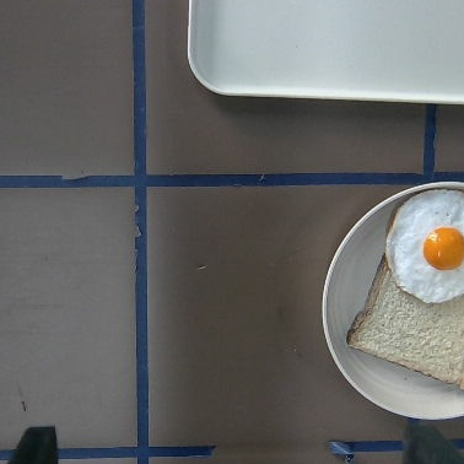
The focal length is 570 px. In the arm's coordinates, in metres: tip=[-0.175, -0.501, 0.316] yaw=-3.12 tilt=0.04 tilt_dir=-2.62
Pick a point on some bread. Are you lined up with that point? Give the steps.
Bread: at (446, 341)
Going straight down, the gripper lands at: (184, 270)
Offset right in the image ≈ 0.217 m
Offset up in the image ≈ -0.063 m
Image right, in the arm's axes = (cos(yaw), sin(yaw)) = (cos(-3.12), sin(-3.12)) = (-1.000, -0.022)
Image up, in the arm's axes = (-sin(yaw), cos(yaw)) = (0.022, -1.000)
Move = offset right × image right + offset up × image up = 0.217 × (-1.000, -0.022) + (-0.063) × (0.022, -1.000) = (-0.218, 0.058) m
New position = tip + move = (-0.175, -0.501) + (-0.218, 0.058) = (-0.393, -0.443) m
Length of the move = √((-0.218)² + 0.058²) = 0.226 m
Lined up (within 0.02 m)? 0.226 ≥ 0.02, so no
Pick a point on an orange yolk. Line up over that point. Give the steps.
Orange yolk: at (443, 246)
Going straight down, the gripper lands at: (184, 270)
Offset right in the image ≈ 0.202 m
Offset up in the image ≈ 0.020 m
Image right, in the arm's axes = (cos(yaw), sin(yaw)) = (cos(-3.12), sin(-3.12)) = (-1.000, -0.022)
Image up, in the arm's axes = (-sin(yaw), cos(yaw)) = (0.022, -1.000)
Move = offset right × image right + offset up × image up = 0.202 × (-1.000, -0.022) + 0.020 × (0.022, -1.000) = (-0.202, -0.024) m
New position = tip + move = (-0.175, -0.501) + (-0.202, -0.024) = (-0.377, -0.525) m
Length of the move = √((-0.202)² + (-0.024)²) = 0.203 m
Lined up before the move (within 0.02 m)? 0.203 ≥ 0.02, so no
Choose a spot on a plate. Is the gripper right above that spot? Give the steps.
Plate: at (405, 393)
Going straight down, the gripper lands at: (184, 270)
Offset right in the image ≈ 0.186 m
Offset up in the image ≈ -0.109 m
Image right, in the arm's axes = (cos(yaw), sin(yaw)) = (cos(-3.12), sin(-3.12)) = (-1.000, -0.022)
Image up, in the arm's axes = (-sin(yaw), cos(yaw)) = (0.022, -1.000)
Move = offset right × image right + offset up × image up = 0.186 × (-1.000, -0.022) + (-0.109) × (0.022, -1.000) = (-0.188, 0.105) m
New position = tip + move = (-0.175, -0.501) + (-0.188, 0.105) = (-0.363, -0.396) m
Length of the move = √((-0.188)² + 0.105²) = 0.215 m
Lined up (within 0.02 m)? 0.215 ≥ 0.02, so no
